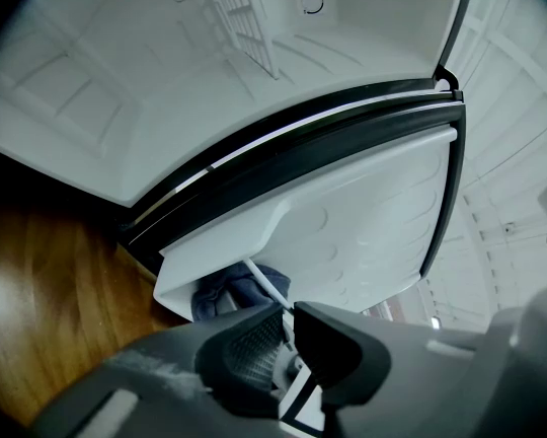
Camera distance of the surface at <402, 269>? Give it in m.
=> Estimated at 0.248m.
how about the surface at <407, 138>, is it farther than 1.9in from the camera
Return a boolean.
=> True
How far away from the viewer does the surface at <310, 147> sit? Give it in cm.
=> Roughly 11.0cm.
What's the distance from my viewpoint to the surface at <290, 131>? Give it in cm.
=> About 11.1cm from the camera.
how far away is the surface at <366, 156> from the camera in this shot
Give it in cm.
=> About 11.4cm from the camera.
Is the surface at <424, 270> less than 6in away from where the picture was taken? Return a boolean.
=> False
